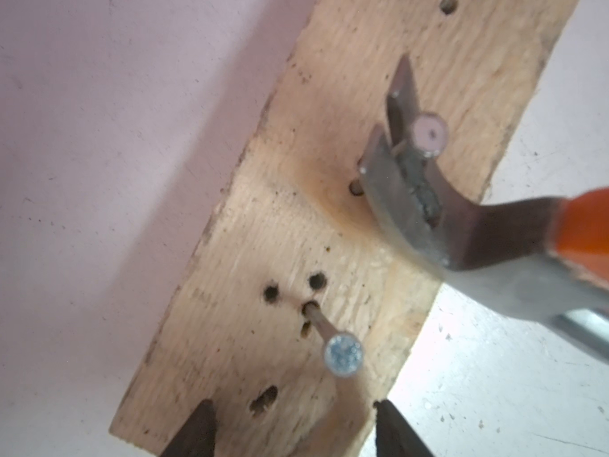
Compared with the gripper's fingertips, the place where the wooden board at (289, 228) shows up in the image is higher.
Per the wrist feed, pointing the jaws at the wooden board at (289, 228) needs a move up.
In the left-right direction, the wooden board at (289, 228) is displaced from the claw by 1 millimeter left.
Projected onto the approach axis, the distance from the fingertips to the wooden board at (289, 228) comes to 27 millimeters.
